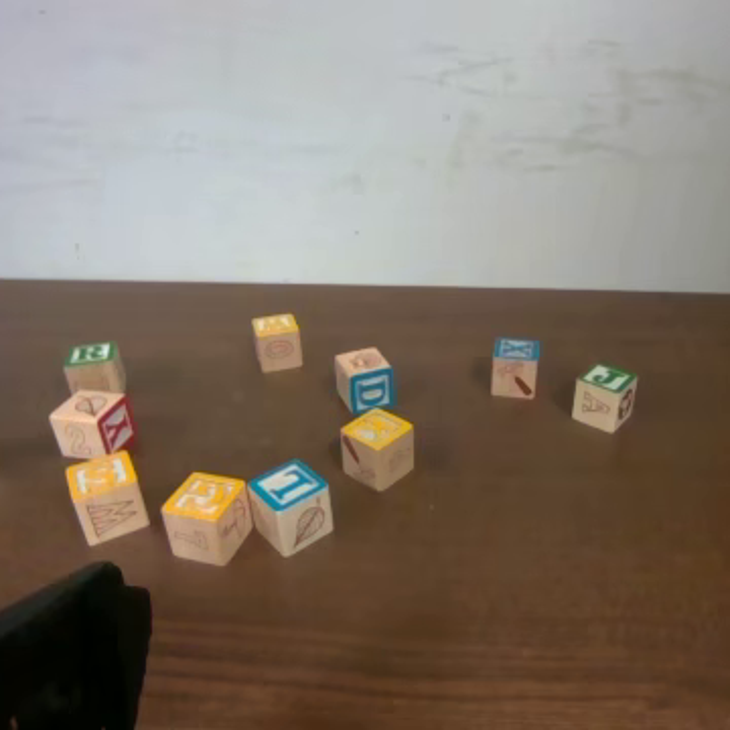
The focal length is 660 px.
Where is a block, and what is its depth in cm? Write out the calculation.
Pixel: (207, 505)
Opposite edges: (162, 509), (252, 527)
Size in the image = sqrt((252 - 162)**2 + (527 - 509)**2) = 92 px
Real size ~ 4.4 cm
Distance = focal length * real size / size in the image = 660 * 4.4 / 92 = 31.6 cm
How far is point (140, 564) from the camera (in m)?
0.327
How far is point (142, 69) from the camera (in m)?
0.551
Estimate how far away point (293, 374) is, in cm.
49.5
